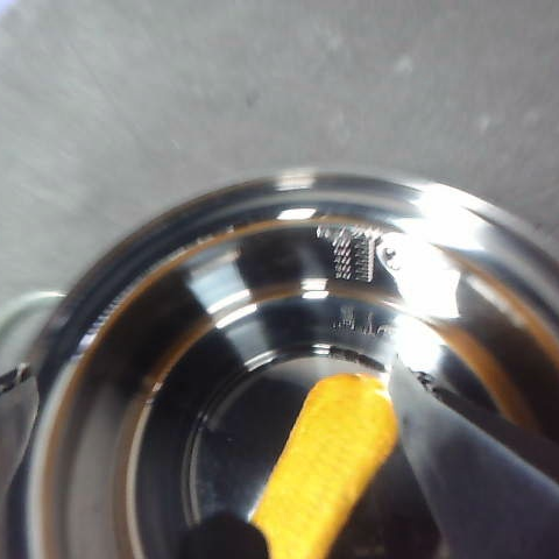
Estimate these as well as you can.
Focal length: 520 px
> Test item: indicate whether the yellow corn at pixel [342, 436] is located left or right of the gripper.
Pretty sure it's right.
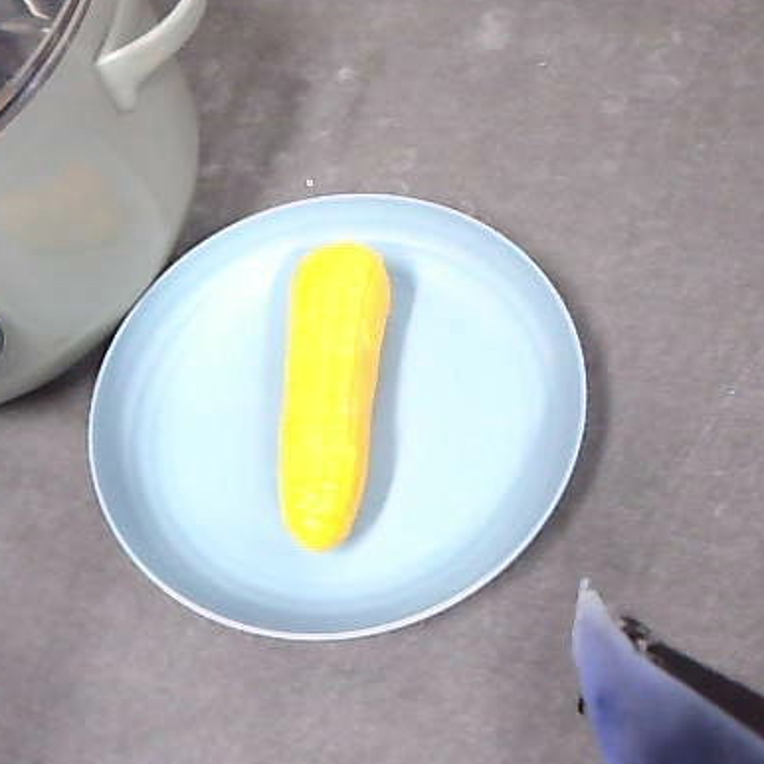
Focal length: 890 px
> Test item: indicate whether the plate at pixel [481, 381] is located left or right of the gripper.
Pretty sure it's right.
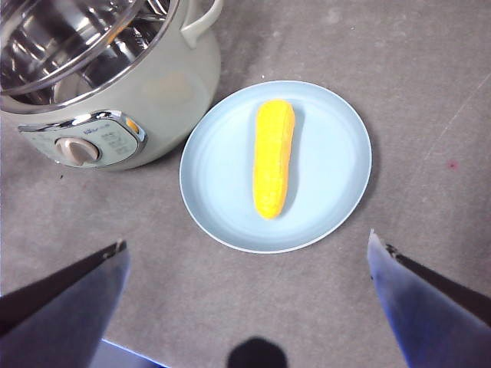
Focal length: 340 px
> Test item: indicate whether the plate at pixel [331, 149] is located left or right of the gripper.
Pretty sure it's right.
